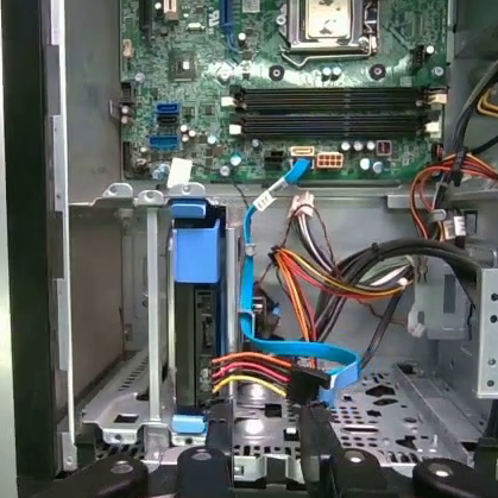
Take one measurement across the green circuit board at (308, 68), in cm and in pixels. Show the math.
Actual size: about 24.5 cm
Opposite edges: (121, 68), (446, 68)
Size in pixels = 446 - 121 = 325 px
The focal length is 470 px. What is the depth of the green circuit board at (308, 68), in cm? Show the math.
Depth = focal length * actual size / size in pixels = 470 * 24.5 / 325 = 35.4 cm
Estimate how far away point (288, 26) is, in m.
0.349
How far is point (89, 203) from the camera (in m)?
0.234
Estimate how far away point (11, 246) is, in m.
0.218
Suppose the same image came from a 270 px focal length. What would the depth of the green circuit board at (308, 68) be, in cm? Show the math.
Depth = focal length * actual size / size in pixels = 270 * 24.5 / 325 = 20.4 cm
